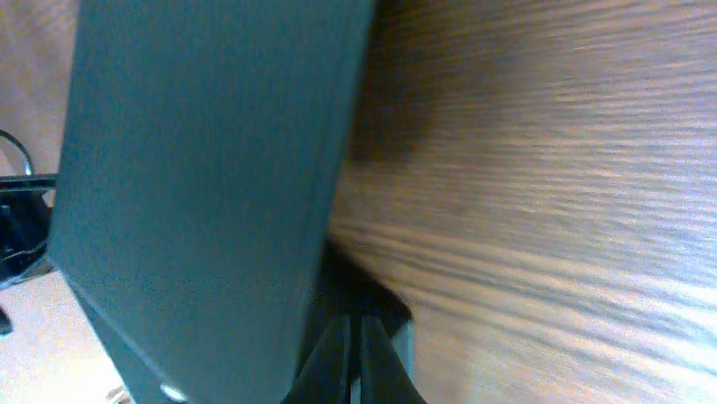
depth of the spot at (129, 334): 16.1 centimeters
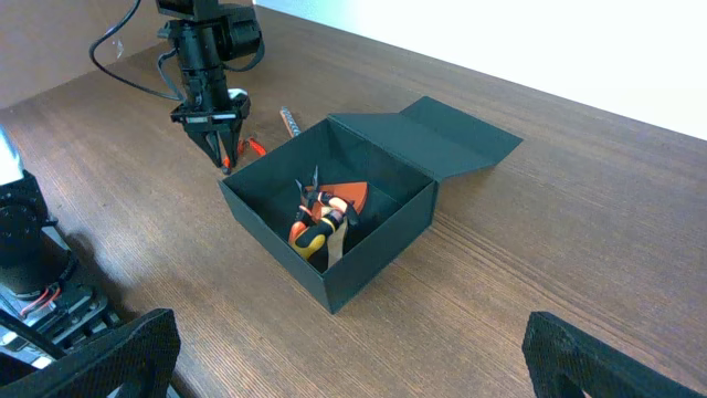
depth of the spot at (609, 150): 55.8 centimeters
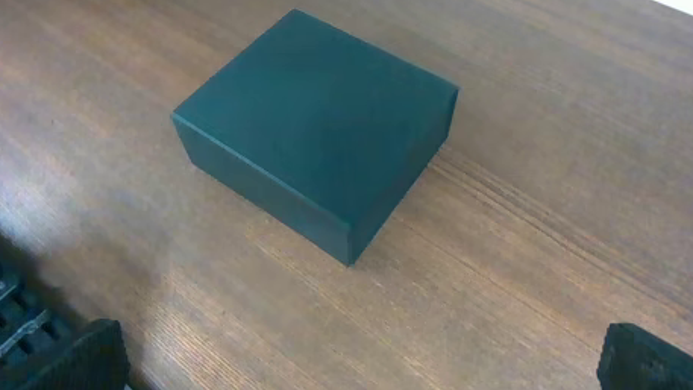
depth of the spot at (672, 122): 53.6 centimeters
